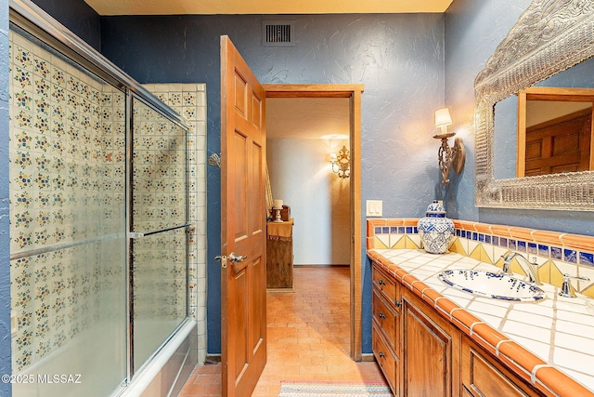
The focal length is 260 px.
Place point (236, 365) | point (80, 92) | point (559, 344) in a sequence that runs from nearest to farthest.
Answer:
point (559, 344) < point (236, 365) < point (80, 92)

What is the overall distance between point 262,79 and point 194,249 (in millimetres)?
1373

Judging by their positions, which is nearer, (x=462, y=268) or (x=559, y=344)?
(x=559, y=344)

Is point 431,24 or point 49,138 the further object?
point 431,24

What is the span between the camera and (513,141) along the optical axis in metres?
1.31

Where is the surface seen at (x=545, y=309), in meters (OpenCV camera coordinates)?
(0.80, 0.36, 0.84)

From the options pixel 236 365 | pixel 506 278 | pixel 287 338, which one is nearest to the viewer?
pixel 506 278

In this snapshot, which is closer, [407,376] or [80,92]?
[407,376]

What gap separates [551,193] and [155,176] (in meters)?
2.27

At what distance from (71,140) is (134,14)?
41.6 inches

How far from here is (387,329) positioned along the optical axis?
1.56 m

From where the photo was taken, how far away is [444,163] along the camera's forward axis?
1.84m

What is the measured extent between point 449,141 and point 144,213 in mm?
2215

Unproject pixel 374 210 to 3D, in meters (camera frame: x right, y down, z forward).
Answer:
(0.59, 0.09, 1.97)

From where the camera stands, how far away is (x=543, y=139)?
1.15 meters

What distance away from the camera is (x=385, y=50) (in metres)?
1.95

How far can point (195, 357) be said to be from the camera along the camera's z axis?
75.4 inches

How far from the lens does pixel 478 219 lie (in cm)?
158

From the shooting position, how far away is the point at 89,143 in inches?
69.9

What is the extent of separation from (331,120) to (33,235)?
3272 millimetres

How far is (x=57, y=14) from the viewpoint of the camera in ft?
5.24

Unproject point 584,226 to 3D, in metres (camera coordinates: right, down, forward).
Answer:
(1.11, 0.11, 1.00)

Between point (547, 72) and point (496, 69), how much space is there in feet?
1.10
